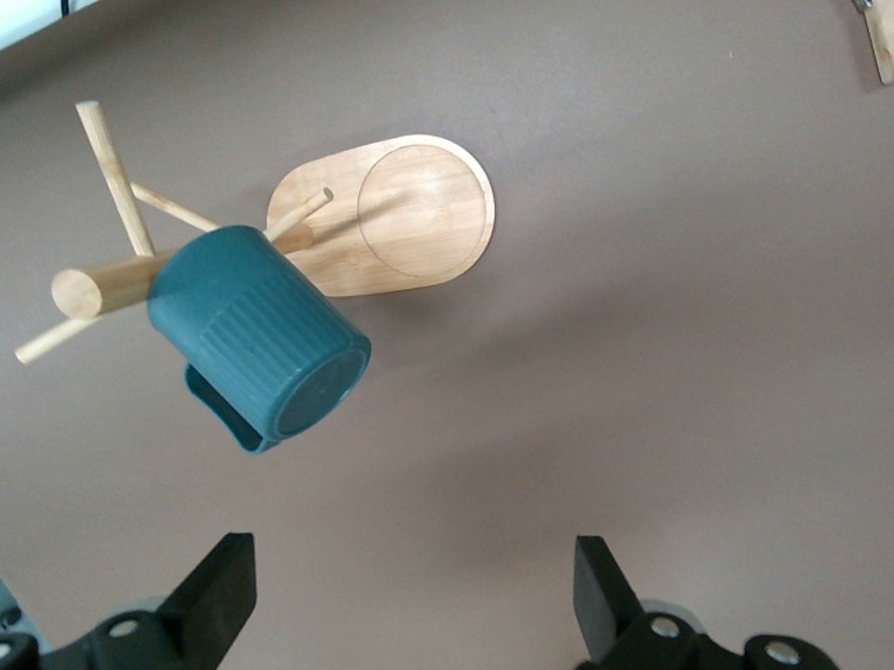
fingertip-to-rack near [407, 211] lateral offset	31 mm to the left
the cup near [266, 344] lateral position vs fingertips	82 mm to the left
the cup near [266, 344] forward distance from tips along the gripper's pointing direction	109 mm
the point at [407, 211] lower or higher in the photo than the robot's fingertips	higher
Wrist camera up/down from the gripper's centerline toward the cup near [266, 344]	up
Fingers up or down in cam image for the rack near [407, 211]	up
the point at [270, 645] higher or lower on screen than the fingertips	lower
